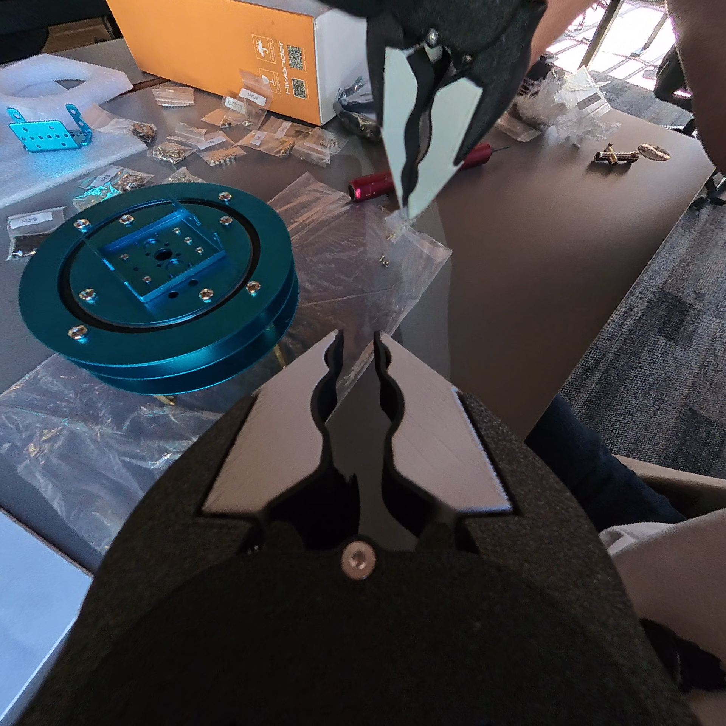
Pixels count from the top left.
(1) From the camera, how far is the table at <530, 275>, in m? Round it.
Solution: 0.26 m
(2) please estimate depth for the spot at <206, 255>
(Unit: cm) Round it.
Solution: 15 cm
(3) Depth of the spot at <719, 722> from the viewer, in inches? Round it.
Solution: 6 in
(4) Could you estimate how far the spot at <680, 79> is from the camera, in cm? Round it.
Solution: 138 cm
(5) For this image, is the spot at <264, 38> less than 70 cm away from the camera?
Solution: yes
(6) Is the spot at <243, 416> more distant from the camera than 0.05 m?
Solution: yes
